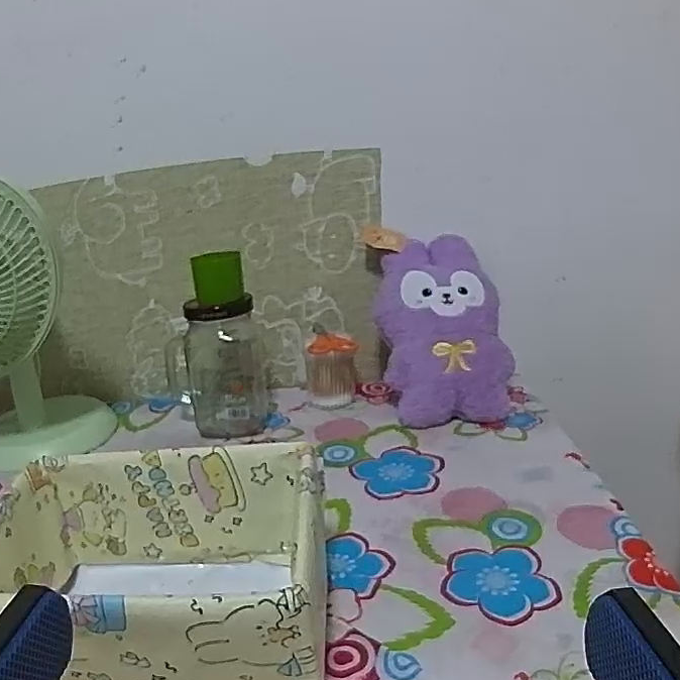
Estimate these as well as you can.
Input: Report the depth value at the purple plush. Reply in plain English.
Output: Somewhere near 24.8 inches.
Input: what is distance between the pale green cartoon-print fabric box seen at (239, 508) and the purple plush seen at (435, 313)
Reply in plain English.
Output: The distance is about 12.9 inches.
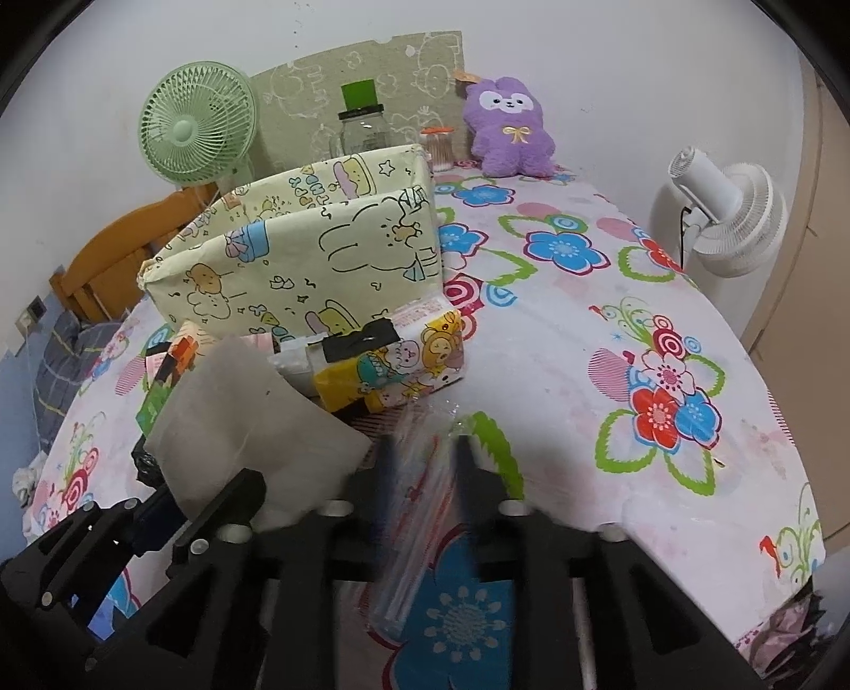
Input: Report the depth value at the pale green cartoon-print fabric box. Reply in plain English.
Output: Somewhere near 6.1 inches.
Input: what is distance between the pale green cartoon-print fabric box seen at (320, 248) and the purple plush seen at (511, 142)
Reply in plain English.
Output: The distance is about 16.5 inches.
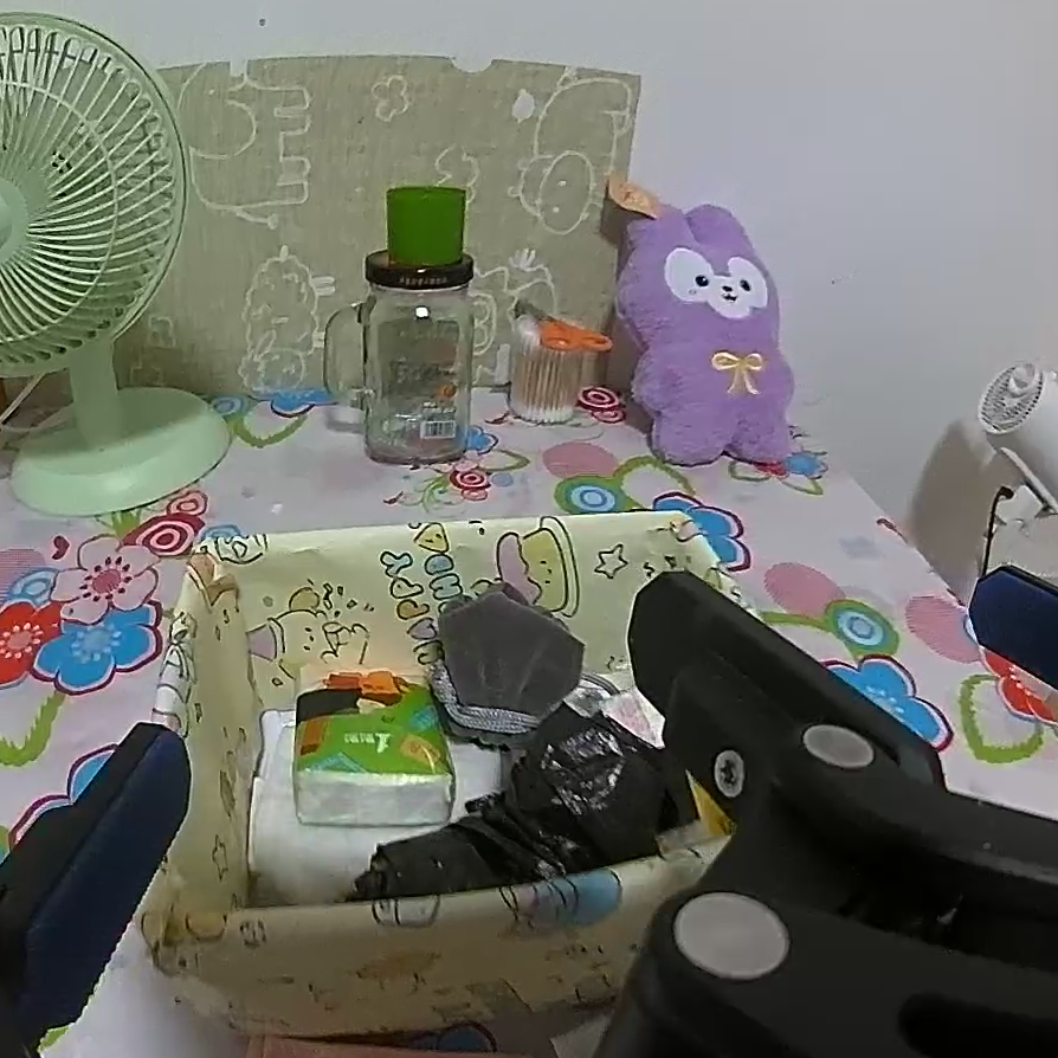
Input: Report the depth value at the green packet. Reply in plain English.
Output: Somewhere near 9.0 inches.
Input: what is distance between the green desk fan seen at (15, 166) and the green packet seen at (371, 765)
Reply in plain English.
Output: The distance is about 12.9 inches.
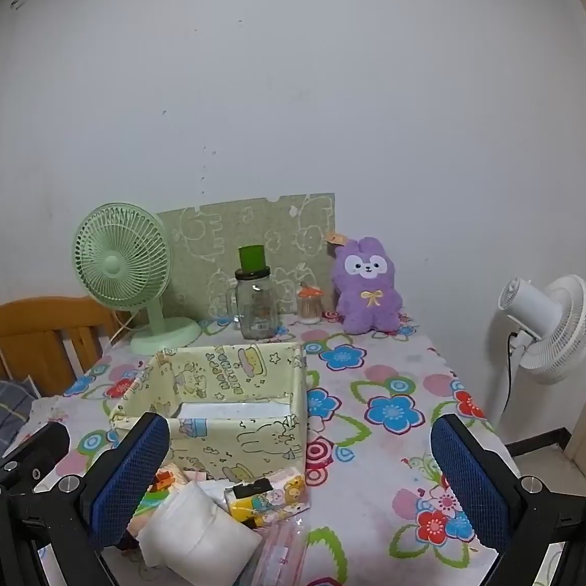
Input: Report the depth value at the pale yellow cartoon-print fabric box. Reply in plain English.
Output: Somewhere near 10.9 inches.
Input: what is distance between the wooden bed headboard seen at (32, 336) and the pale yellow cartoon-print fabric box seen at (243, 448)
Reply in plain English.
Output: The distance is about 38.3 inches.
